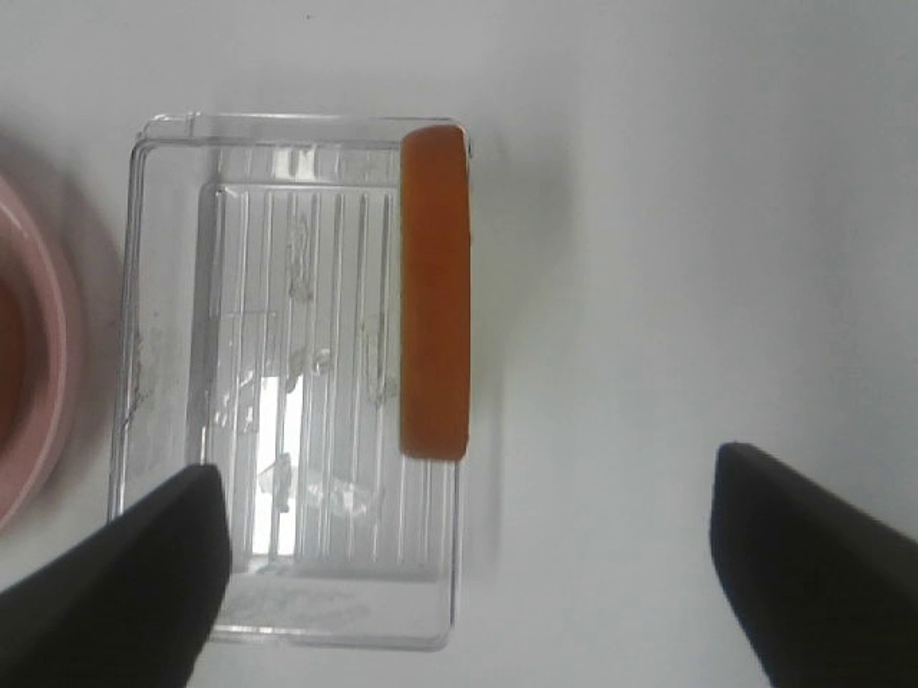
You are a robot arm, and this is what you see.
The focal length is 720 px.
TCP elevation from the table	20.5 cm
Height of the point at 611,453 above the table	0.0 cm
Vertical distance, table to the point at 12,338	2.1 cm
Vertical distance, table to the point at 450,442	12.7 cm
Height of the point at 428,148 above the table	12.7 cm
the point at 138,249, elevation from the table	5.3 cm
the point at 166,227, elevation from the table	3.2 cm
